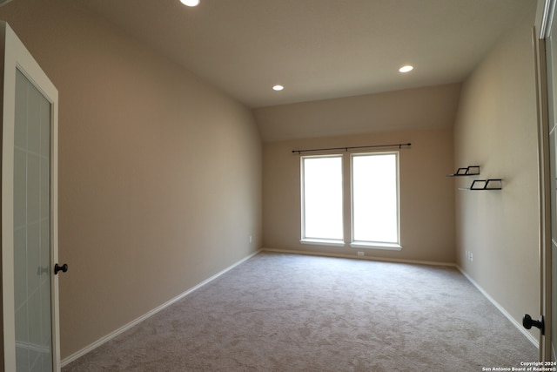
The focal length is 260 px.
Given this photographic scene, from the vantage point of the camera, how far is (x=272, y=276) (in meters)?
3.80

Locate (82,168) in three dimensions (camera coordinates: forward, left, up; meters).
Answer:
(2.05, 1.57, 0.14)

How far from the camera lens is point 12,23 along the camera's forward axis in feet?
5.27

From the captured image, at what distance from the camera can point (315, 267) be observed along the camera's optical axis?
167 inches

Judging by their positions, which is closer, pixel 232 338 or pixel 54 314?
pixel 54 314

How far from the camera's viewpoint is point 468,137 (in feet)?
11.6

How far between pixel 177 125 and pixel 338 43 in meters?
2.01

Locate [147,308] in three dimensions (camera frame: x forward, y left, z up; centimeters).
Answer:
(263, 135, -126)

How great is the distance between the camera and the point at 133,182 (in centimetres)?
250

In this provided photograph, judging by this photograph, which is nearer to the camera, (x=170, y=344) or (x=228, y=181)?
(x=170, y=344)

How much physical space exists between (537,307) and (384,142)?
3.11 m

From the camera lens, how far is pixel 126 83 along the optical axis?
2.45 metres

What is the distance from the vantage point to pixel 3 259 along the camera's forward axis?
0.80m

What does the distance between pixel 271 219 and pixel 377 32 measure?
3780 mm

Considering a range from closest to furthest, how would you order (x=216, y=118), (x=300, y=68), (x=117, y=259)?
(x=117, y=259), (x=300, y=68), (x=216, y=118)

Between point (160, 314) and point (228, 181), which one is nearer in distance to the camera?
point (160, 314)

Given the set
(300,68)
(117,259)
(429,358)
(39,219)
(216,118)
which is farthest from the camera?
(216,118)

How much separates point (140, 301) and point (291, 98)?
3580 millimetres

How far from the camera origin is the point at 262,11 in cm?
215

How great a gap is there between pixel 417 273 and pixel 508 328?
1.54 metres

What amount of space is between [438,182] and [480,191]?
1244mm

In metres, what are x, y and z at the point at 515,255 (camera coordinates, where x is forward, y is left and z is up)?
(2.38, -2.21, -0.65)

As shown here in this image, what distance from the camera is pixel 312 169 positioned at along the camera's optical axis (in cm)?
523
